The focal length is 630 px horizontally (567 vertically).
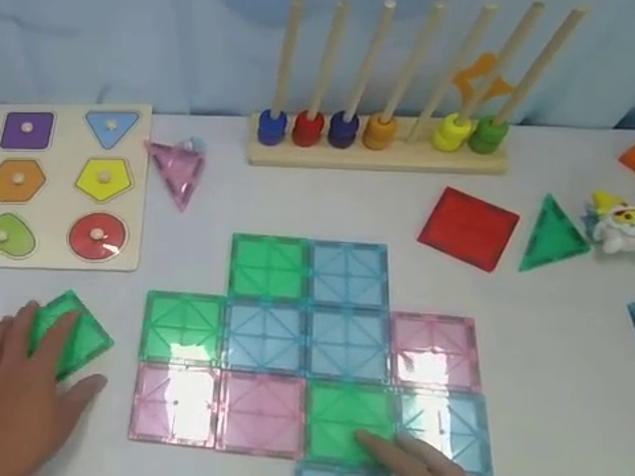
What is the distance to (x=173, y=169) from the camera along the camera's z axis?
0.652m

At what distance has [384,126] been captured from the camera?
2.196 ft

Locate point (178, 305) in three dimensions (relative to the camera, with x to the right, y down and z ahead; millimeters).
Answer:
(-132, 72, 599)

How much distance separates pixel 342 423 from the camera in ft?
1.866

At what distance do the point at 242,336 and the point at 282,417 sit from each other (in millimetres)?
85

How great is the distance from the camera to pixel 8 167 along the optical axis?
0.630 meters

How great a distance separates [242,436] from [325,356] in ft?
0.351

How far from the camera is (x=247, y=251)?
2.073 ft

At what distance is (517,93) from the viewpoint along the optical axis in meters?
0.641

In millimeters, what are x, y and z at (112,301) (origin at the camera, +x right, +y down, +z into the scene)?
(-197, 70, 592)

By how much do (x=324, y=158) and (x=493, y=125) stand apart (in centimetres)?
16.7

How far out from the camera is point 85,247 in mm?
607

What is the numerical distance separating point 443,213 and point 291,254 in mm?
159

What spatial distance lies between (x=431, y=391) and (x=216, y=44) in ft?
1.322

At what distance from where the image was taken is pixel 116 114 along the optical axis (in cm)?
67.8

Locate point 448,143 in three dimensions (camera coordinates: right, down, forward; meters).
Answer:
(0.129, -0.109, 0.690)

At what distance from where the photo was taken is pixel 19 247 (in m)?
0.596
